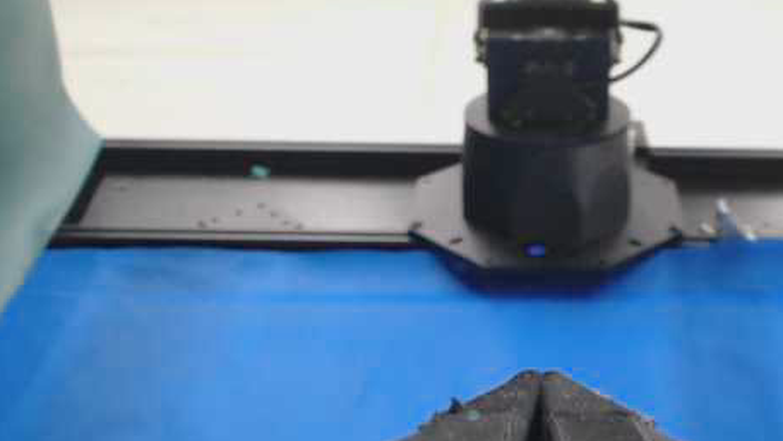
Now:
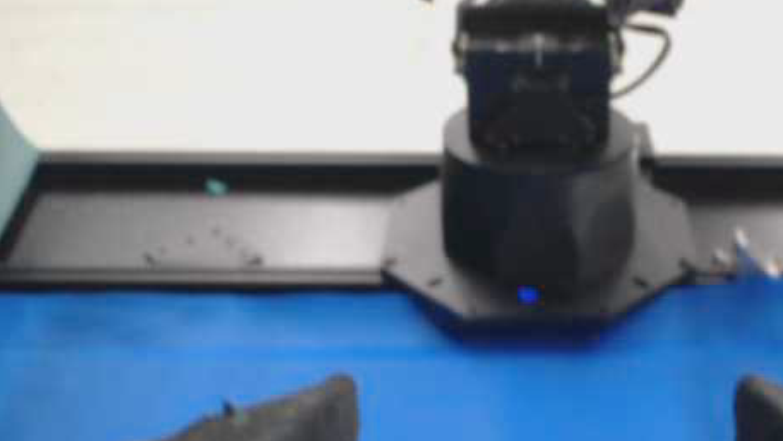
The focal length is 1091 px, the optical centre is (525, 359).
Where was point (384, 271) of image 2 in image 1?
[412, 233]
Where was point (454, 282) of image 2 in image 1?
[472, 240]
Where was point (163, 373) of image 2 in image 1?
[220, 311]
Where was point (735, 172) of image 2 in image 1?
[721, 163]
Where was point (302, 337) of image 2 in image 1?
[340, 285]
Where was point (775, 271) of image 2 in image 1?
[753, 237]
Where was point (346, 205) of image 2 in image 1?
[376, 185]
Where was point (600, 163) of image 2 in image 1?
[600, 136]
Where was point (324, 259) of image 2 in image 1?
[357, 228]
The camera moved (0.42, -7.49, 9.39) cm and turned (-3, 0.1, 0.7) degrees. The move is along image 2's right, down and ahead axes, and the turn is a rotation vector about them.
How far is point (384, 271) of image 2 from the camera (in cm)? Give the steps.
Match in image 1: (412, 233)
Lens distortion: small
Without the rotation = (412, 233) rotated by (3, -0.1, -0.7) degrees = (407, 176)
Shift in y = 176 - 271 = -95 px
Pixels from centre = 176 - 359 = -183 px
Depth = (focal length * move down - pixels from centre * move ahead) / shift = (1091 * (-7.49) - (-183) * 9.39) / (-95) = (-8171.59 - (-1718.37)) / (-95) = -6453.22 / (-95) = 67.9 cm
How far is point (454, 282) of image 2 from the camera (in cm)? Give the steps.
Match in image 1: (472, 240)
Lens distortion: small
Without the rotation = (472, 240) rotated by (3, -0.1, -0.7) degrees = (468, 182)
Shift in y = 182 - 282 = -100 px
Pixels from centre = 182 - 359 = -177 px
Depth = (focal length * move down - pixels from centre * move ahead) / shift = (1091 * (-7.49) - (-177) * 9.39) / (-100) = (-8171.59 - (-1662.03)) / (-100) = -6509.56 / (-100) = 65.1 cm
